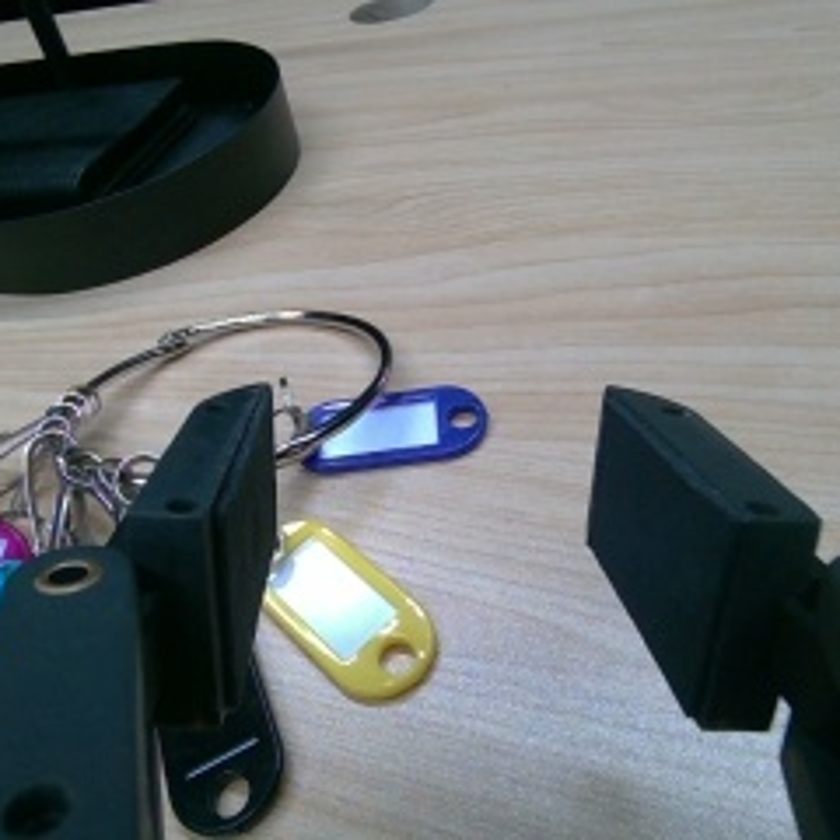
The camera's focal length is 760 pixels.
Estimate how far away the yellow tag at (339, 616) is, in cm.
14.8
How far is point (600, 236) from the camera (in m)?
0.229
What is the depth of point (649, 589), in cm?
9.1
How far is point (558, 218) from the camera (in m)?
0.241
